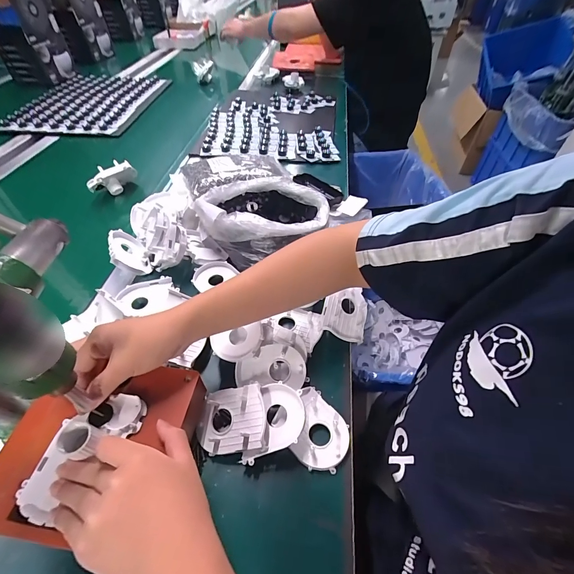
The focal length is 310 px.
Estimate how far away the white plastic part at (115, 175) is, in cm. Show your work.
Opposite edges: (88, 180), (134, 180)
True size ≈ 9.7 cm
Size in the image = 134 - 88 = 46 px
Distance from the camera = focal length · true size / size in the image = 310 · 9.7 / 46 = 65.4 cm
